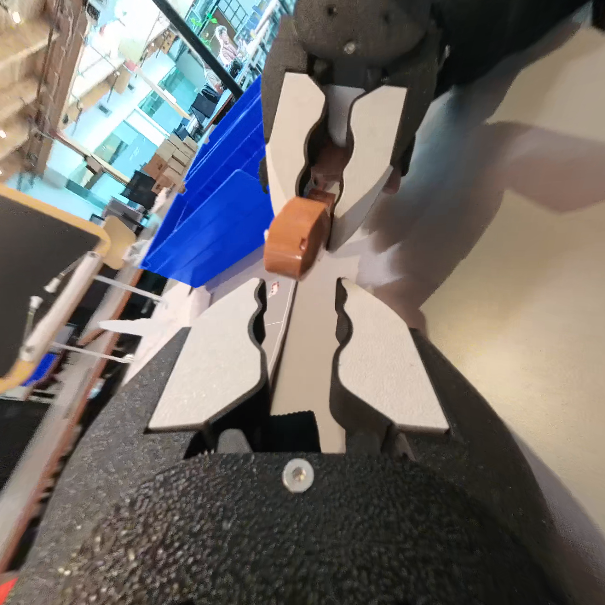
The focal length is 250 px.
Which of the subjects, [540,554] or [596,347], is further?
[596,347]

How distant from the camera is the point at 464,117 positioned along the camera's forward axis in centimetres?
23.0

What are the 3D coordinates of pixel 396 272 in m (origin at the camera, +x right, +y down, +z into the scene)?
(0.076, -0.024, 0.204)

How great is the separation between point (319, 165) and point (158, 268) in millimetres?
361

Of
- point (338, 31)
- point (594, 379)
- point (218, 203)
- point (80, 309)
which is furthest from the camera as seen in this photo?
point (80, 309)

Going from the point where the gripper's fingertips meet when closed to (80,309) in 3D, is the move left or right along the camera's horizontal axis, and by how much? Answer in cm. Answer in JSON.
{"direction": "left", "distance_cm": 178.1}

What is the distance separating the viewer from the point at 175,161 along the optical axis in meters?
2.601

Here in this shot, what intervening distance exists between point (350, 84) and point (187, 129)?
6264 mm

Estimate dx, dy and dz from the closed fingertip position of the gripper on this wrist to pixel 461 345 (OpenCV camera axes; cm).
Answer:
(9.5, 3.6, 0.7)

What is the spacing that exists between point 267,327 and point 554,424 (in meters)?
0.227

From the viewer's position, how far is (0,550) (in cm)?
100.0

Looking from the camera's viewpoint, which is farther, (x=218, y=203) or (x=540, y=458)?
(x=218, y=203)

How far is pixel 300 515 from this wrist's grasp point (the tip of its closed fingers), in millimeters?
110

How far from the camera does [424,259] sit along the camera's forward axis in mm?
193

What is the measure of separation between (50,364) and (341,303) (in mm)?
3853

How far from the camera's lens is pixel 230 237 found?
37.4 centimetres

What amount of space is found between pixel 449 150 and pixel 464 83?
0.086 metres

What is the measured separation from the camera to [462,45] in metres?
0.203

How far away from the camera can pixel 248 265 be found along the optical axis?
392 mm

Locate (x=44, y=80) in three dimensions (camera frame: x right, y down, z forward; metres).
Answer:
(-4.821, -4.145, 4.739)

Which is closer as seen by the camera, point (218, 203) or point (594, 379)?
point (594, 379)

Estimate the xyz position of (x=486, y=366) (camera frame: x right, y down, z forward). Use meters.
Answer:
(0.100, 0.035, 0.138)

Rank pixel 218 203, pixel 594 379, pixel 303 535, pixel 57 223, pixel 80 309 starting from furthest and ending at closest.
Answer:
1. pixel 80 309
2. pixel 57 223
3. pixel 218 203
4. pixel 594 379
5. pixel 303 535

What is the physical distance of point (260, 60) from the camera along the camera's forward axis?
178.68 inches

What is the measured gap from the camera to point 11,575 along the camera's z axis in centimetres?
166.6

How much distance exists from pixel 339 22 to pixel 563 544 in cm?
25.8

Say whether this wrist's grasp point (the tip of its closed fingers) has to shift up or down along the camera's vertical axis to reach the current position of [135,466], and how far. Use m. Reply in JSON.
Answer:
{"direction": "down", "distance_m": 0.046}
